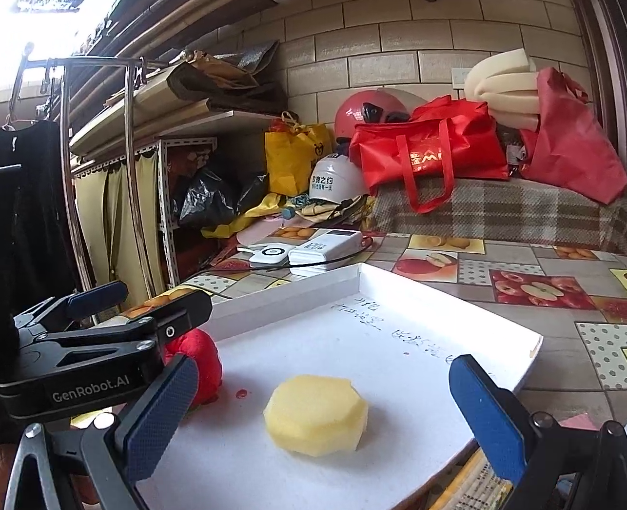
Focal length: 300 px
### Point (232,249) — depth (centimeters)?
104

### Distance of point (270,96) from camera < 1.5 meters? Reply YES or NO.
YES.

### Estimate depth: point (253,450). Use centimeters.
17

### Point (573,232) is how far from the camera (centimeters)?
51

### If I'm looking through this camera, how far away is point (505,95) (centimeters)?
60

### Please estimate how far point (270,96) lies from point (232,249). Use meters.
0.62

